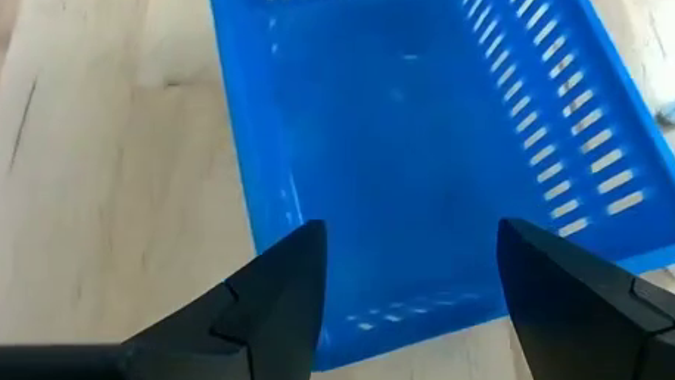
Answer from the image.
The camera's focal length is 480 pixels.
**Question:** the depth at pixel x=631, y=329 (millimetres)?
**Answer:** roughly 62 mm

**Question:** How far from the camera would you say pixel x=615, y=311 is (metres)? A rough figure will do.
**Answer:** roughly 0.07 m

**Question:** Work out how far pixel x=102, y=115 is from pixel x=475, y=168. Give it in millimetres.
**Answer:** roughly 138 mm

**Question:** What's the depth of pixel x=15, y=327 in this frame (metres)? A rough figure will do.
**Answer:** roughly 0.15 m

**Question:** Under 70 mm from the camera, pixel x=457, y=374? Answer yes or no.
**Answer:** no

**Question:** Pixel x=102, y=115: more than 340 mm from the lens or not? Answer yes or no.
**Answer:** no

